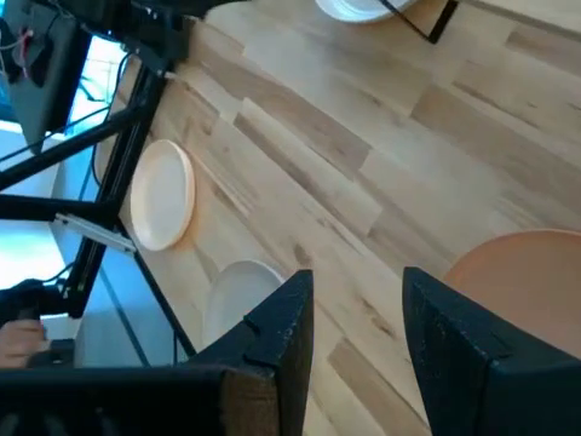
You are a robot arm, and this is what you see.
Query: Distance to the spot at (155, 149) exceeds distance to the spot at (324, 22) by how much?
Result: 9.4 in.
Query: Distance to the spot at (317, 219) exceeds distance to the spot at (438, 127) by how much?
Result: 3.9 in.
Query: Distance to the spot at (210, 89) exceeds distance to the spot at (462, 21) by how much?
Result: 10.9 in.
Query: How far from the camera would you say the spot at (528, 72) is?
Result: Roughly 12.1 in.
